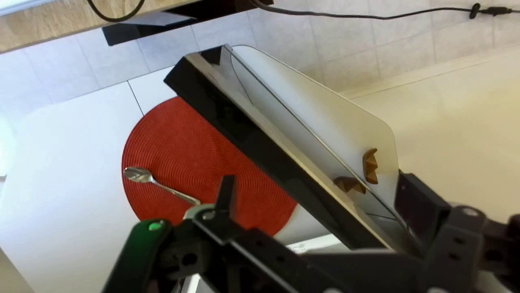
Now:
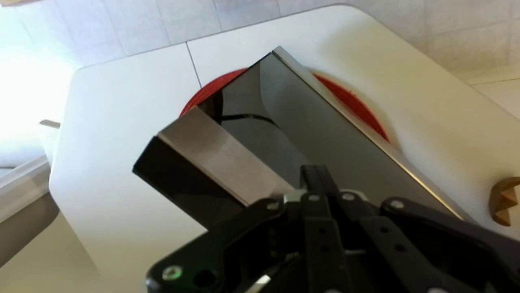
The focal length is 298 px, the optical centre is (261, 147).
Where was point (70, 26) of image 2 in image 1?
out of view
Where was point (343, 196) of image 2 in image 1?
on the gripper
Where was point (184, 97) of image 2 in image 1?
[129, 126]
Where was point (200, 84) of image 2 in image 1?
[143, 113]
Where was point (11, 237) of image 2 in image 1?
out of view
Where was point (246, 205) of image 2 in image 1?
moved
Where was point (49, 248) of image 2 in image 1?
out of view
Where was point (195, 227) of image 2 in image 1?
hidden
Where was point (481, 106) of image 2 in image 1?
[342, 104]
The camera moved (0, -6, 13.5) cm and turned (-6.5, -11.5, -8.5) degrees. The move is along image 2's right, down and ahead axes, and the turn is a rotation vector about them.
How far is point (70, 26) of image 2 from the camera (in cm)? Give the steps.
In image 1: out of view, so can't triangulate
Depth by eye ≈ 128.8 cm
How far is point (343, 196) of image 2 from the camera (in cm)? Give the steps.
In image 1: it moves with the camera, so can't triangulate
Depth by eye ≈ 12.8 cm
